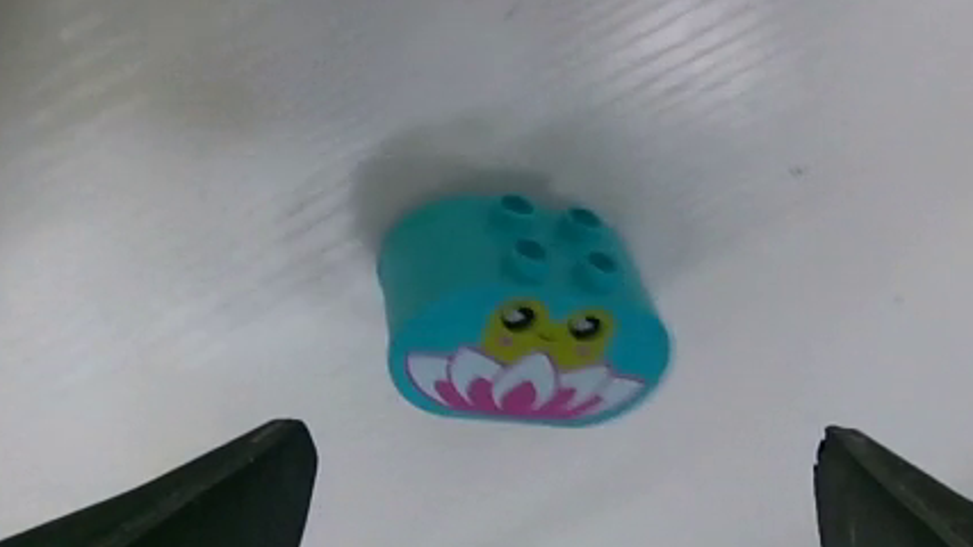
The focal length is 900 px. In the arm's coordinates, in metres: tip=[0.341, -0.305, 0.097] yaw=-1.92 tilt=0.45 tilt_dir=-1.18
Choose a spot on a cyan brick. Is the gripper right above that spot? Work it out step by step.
Cyan brick: at (520, 311)
Spot straight below the gripper: (484, 313)
Offset right in the picture ≈ 0.008 m
Offset up in the picture ≈ -0.001 m
Picture right, in the arm's axes = (cos(yaw), sin(yaw)) = (cos(-1.92), sin(-1.92)) = (-0.342, -0.940)
Picture up, in the arm's axes = (-sin(yaw), cos(yaw)) = (0.940, -0.342)
Move = offset right × picture right + offset up × picture up = 0.008 × (-0.342, -0.940) + (-0.001) × (0.940, -0.342) = (-0.004, -0.007) m
New position = tip + move = (0.341, -0.305) + (-0.004, -0.007) = (0.337, -0.312) m
Length of the move = √((-0.004)² + (-0.007)²) = 0.008 m
Lined up (within 0.02 m)? 0.008 < 0.02, so yes
